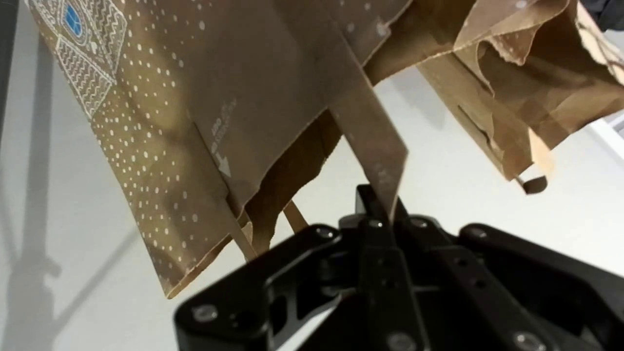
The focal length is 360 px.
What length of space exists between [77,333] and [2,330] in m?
0.101

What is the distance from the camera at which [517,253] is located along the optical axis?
0.359ft

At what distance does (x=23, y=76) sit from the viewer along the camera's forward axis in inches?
29.93

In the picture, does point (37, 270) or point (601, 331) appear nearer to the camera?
point (601, 331)

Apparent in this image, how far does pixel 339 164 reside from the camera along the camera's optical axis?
2.331 feet

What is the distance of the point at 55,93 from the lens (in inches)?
29.17

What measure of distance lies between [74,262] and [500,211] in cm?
74.5

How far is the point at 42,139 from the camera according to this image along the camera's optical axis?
2.204ft

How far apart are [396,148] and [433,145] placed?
0.671 meters

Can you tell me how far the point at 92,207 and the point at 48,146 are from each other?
172mm

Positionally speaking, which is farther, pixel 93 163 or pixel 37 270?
pixel 93 163

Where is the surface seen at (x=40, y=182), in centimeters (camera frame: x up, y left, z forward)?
(-0.9, 47.4, 62.1)

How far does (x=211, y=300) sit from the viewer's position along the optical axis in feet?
0.295

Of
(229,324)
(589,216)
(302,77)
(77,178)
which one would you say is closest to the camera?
(229,324)

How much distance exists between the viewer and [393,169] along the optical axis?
0.445 feet

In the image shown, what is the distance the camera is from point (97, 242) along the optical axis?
56.8 centimetres

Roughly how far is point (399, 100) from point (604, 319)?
2.549 ft

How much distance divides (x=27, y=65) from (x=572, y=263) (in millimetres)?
1010

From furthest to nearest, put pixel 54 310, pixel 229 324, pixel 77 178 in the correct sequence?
pixel 77 178, pixel 54 310, pixel 229 324

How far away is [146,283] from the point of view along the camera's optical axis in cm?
54.0

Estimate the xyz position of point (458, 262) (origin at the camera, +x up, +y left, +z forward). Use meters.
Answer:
(-0.024, -0.040, 0.099)

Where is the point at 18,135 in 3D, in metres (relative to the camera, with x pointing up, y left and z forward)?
(0.078, 0.555, 0.672)

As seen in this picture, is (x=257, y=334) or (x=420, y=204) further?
(x=420, y=204)
